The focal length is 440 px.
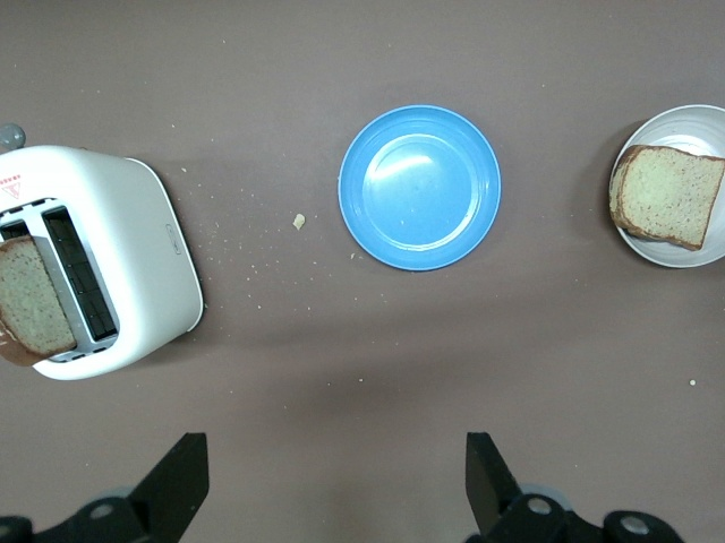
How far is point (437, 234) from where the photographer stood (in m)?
0.555

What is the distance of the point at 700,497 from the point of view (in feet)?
2.020

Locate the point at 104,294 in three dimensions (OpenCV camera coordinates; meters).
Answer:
(-0.245, 0.017, 0.409)

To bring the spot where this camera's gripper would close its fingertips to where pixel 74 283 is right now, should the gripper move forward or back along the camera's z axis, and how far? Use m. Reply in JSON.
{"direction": "forward", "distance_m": 0.251}

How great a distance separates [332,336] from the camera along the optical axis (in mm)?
581

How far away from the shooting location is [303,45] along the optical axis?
0.530 meters

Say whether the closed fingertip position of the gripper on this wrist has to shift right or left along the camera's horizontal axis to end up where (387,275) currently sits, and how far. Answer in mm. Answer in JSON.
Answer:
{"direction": "right", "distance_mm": 39}

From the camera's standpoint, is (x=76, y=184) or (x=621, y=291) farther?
(x=621, y=291)

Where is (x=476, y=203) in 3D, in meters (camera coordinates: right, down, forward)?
(0.137, -0.092, 0.546)

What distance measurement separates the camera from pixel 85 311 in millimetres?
419

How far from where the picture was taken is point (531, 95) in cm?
54.0

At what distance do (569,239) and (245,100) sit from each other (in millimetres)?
446

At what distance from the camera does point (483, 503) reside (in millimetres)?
126

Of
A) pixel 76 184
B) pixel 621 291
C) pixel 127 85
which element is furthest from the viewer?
pixel 621 291

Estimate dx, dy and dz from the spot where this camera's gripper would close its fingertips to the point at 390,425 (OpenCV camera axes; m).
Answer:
(0.043, 0.142, 0.434)

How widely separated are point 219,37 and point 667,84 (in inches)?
21.85

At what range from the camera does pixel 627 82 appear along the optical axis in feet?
1.768

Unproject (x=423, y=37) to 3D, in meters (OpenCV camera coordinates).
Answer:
(0.069, -0.291, 0.530)

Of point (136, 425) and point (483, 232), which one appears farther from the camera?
point (136, 425)

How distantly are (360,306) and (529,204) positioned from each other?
9.95 inches

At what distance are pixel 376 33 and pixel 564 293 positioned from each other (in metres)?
0.406

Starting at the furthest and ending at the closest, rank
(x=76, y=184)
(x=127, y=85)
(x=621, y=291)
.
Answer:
(x=621, y=291), (x=127, y=85), (x=76, y=184)

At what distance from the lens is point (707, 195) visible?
0.531 m

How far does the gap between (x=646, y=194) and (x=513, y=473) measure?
40.6 centimetres

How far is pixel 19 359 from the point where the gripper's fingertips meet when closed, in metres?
0.336

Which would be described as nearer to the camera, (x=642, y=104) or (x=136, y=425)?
(x=642, y=104)

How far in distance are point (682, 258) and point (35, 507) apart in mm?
934
